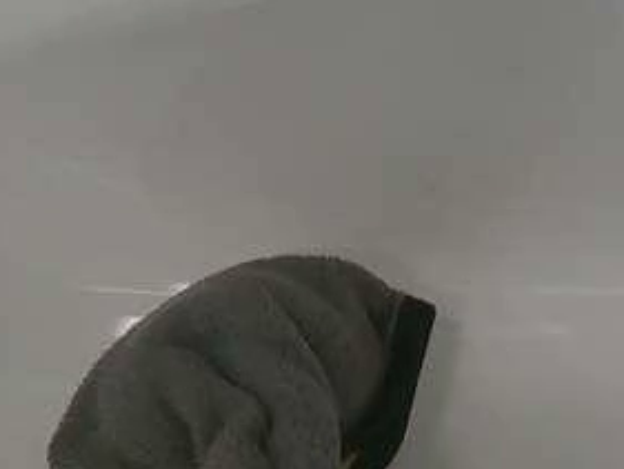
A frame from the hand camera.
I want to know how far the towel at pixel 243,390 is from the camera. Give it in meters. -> 0.197 meters
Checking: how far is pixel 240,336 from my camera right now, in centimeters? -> 20.4 centimeters
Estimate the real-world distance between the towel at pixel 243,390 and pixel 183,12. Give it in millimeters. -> 103 millimeters
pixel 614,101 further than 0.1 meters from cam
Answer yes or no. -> yes
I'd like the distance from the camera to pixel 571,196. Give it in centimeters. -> 24.3 centimeters
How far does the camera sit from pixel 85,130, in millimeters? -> 257 millimeters
